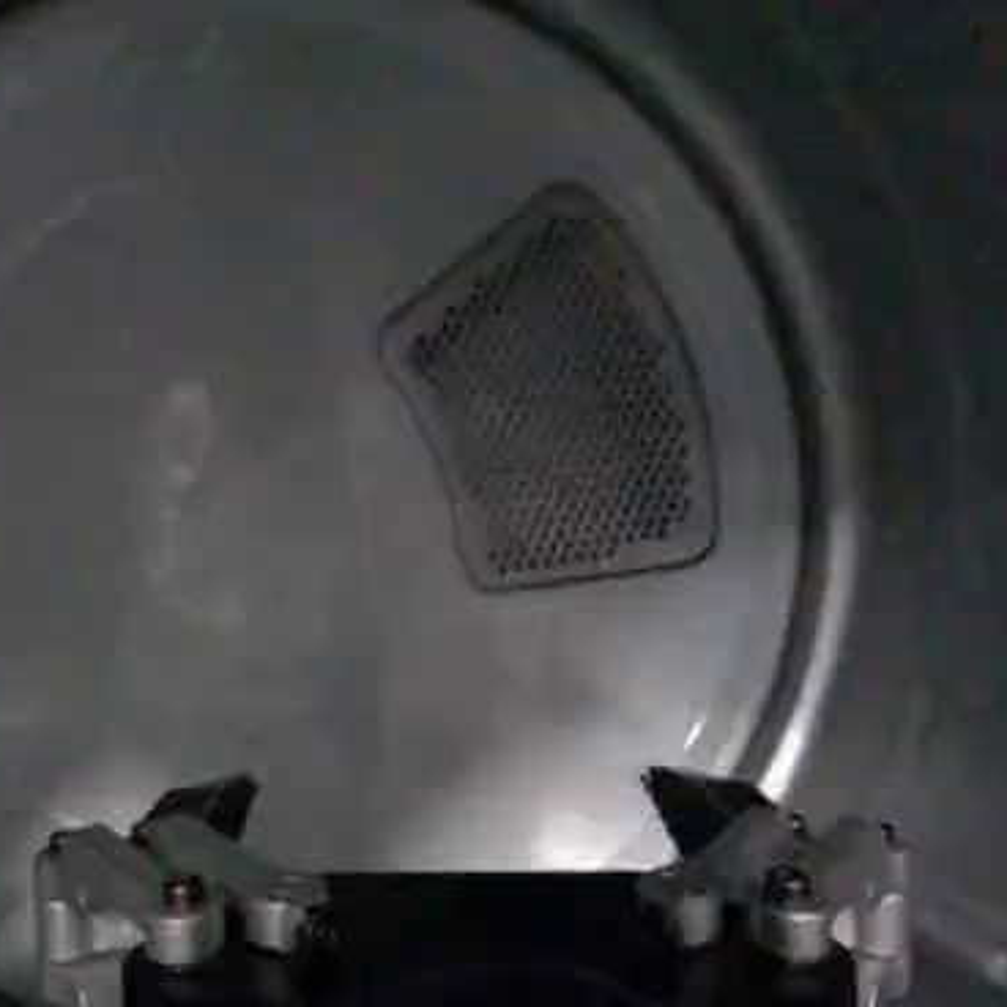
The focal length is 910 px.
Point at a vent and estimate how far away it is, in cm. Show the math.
Pixel: (562, 389)
Edges: (488, 239), (624, 576)
Size in pixels = sqrt((624 - 488)**2 + (576 - 239)**2) = 363 px
Actual size ~ 22.5 cm
Distance from the camera = focal length * actual size / size in pixels = 910 * 22.5 / 363 = 56.4 cm
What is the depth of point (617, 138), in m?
0.526
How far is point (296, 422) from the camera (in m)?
0.541
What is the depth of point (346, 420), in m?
0.546
